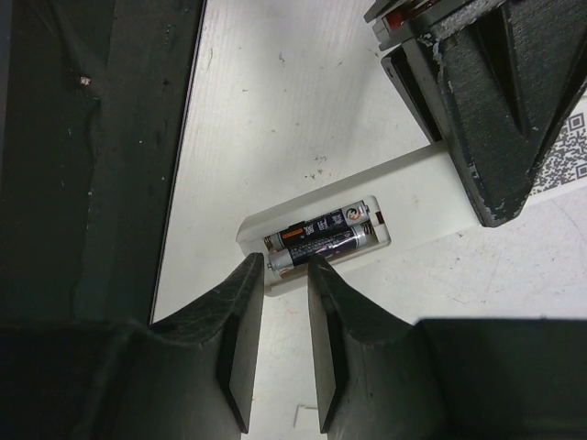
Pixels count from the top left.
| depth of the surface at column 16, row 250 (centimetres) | 31 |
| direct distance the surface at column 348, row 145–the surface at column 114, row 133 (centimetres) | 20 |
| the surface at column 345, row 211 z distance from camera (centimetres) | 16 |
